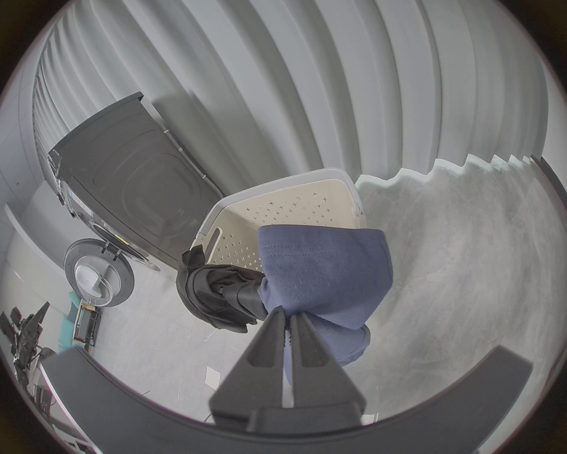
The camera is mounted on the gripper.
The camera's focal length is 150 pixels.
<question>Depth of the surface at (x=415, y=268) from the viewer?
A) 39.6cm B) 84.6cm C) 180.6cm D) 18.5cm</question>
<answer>A</answer>
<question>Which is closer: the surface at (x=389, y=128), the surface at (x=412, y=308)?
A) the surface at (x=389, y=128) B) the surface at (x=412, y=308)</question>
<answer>B</answer>
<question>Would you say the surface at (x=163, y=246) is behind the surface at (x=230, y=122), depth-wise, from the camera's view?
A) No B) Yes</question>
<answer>A</answer>
